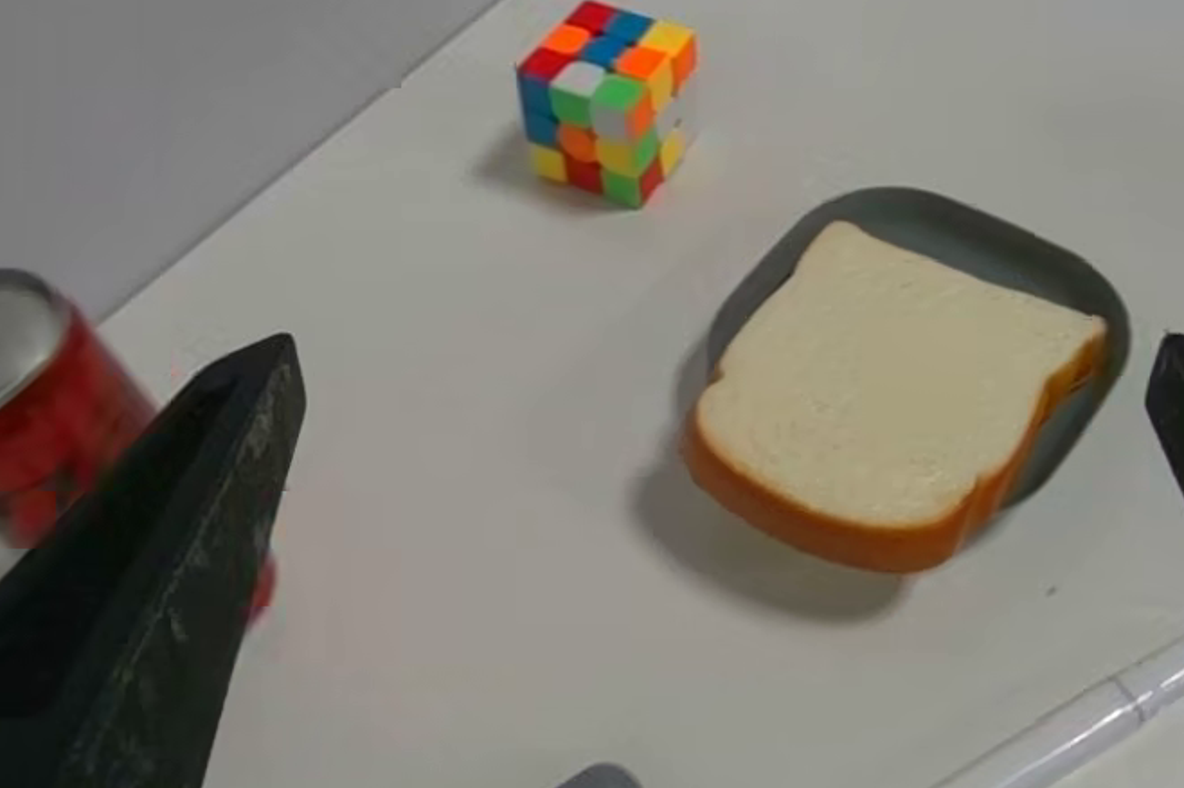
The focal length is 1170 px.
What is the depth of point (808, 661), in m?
0.371
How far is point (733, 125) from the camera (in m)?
0.521
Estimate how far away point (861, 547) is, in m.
0.346
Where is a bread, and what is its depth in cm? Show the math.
Position in the image: (898, 369)
Edge pixels: (762, 305), (1011, 483)
Apparent span = sqrt((1011 - 762)^2 + (483 - 305)^2) = 306 px
Actual span ≈ 10.4 cm
Distance from the camera = focal length * actual span / apparent span = 1170 * 10.4 / 306 = 39.8 cm
